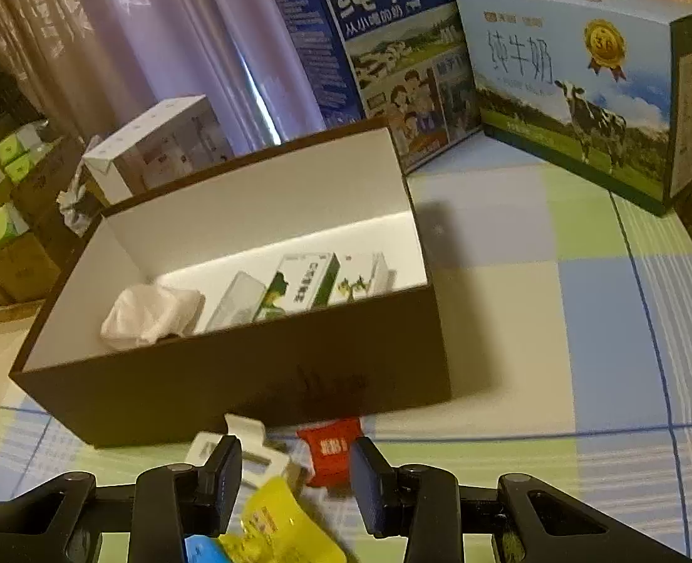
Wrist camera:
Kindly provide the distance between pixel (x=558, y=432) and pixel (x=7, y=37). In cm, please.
220.7 cm

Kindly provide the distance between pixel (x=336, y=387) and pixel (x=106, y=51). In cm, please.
170.6 cm

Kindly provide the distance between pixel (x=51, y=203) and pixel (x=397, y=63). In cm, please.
111.8 cm

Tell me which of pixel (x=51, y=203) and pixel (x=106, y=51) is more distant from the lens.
Pixel (x=106, y=51)

